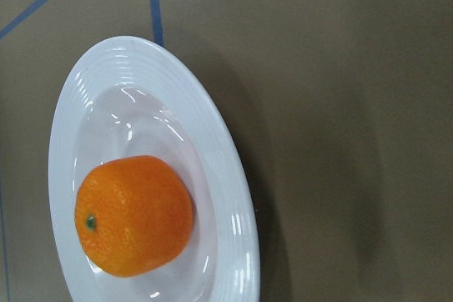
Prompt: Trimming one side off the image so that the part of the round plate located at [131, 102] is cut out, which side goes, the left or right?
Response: left

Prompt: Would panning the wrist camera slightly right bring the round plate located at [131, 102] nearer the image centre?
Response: no

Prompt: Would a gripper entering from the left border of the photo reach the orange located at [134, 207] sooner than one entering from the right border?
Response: yes

